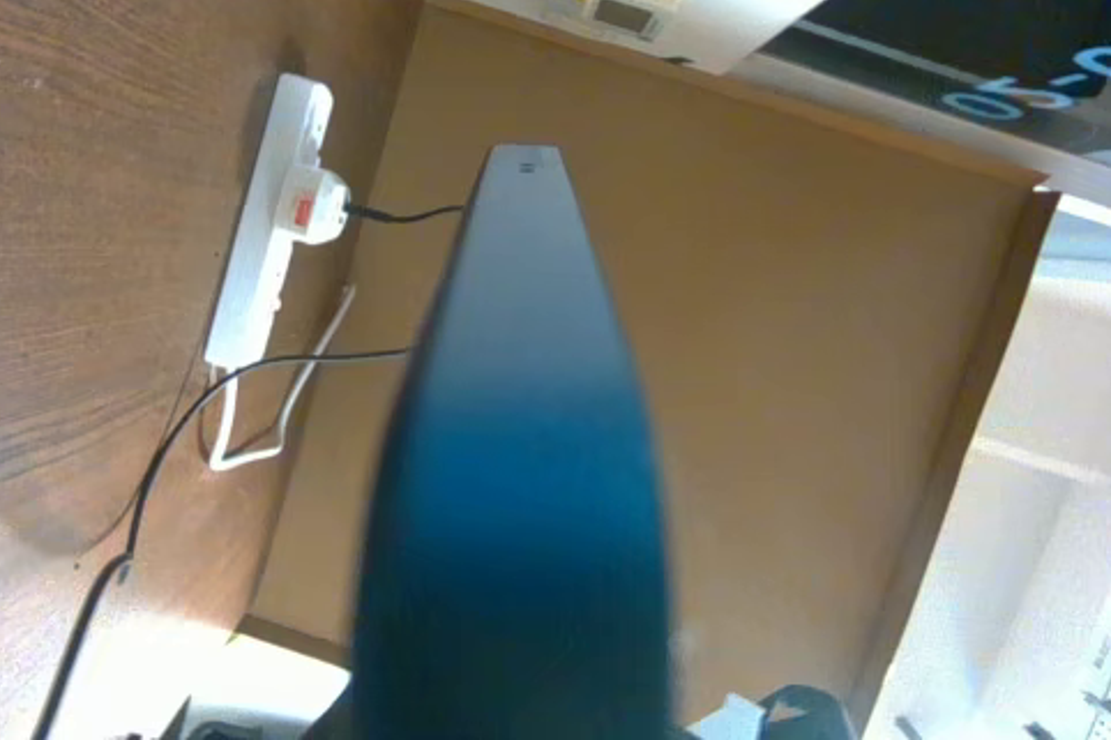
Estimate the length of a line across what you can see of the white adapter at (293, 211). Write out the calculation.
Physical span ≈ 19.9 cm
Endpoints: (253, 360), (327, 91)
Apparent span = √((327 − 253)² + (360 − 91)²) = 279 px
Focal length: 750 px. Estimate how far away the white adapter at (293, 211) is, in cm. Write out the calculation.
Depth = focal length × physical span / apparent span = 750 × 19.9 / 279 = 53.5 cm
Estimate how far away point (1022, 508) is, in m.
2.111
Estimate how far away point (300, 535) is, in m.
0.966
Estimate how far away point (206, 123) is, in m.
0.411
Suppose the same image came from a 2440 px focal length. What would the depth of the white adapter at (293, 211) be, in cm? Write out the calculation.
Depth = focal length × physical span / apparent span = 2440 × 19.9 / 279 = 174.0 cm
